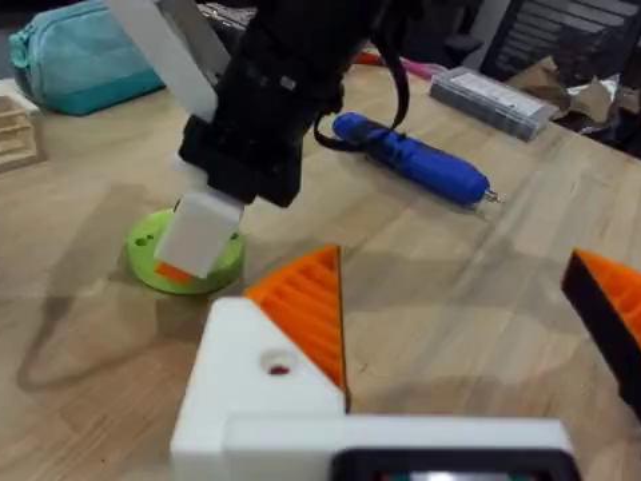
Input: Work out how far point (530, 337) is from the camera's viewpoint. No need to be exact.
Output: 41 centimetres.
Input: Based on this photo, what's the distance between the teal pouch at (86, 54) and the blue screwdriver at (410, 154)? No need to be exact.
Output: 37 centimetres.
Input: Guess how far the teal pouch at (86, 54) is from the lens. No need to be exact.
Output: 53 centimetres.
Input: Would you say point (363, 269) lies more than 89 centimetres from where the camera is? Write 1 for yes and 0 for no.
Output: 0
